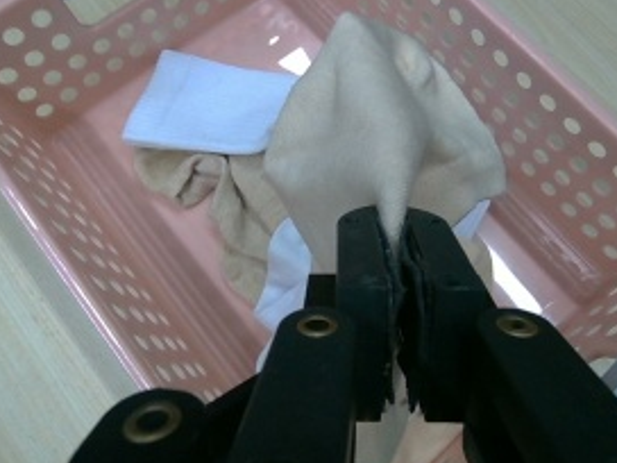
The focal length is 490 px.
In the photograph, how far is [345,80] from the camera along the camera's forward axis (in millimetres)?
132

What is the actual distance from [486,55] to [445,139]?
11.0 centimetres

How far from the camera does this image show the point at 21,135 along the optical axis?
0.844ft

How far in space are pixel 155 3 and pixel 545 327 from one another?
0.876 ft

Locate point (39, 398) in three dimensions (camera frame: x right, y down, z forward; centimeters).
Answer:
(-13.3, 8.3, 25.7)

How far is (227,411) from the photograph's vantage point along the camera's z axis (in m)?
0.07

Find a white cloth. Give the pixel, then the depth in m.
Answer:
[205, 103], 0.282 m

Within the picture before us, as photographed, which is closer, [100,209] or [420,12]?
[420,12]

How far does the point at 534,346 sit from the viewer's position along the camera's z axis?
0.07m

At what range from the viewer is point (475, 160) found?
153 mm

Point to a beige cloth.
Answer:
(379, 139)

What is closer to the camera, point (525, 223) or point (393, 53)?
point (393, 53)

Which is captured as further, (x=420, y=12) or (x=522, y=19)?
(x=522, y=19)

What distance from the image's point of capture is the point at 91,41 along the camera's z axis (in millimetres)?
260

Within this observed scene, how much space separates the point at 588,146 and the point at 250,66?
0.20 m

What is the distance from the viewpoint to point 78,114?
0.954ft

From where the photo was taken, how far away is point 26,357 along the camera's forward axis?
0.26m

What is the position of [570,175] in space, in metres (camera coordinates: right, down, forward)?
(0.129, -0.027, 0.231)

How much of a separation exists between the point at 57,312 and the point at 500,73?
254 millimetres

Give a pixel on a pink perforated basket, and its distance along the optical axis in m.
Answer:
(10, 160), 0.215 m
